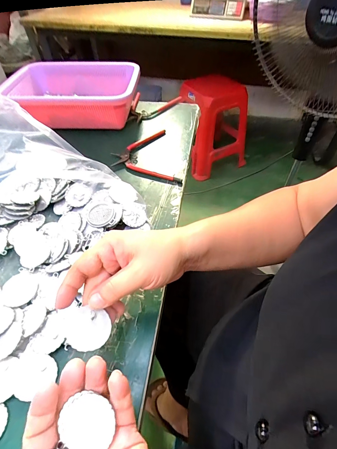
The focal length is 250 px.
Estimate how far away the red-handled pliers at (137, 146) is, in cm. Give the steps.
Edge pixels: (111, 153), (182, 184)
True size across the view ≈ 14.5 cm
Size in the image = √((182 - 111)² + (184 - 153)²) = 77 px
Distance from the camera = focal length · true size / size in the image = 250 · 14.5 / 77 = 47.1 cm
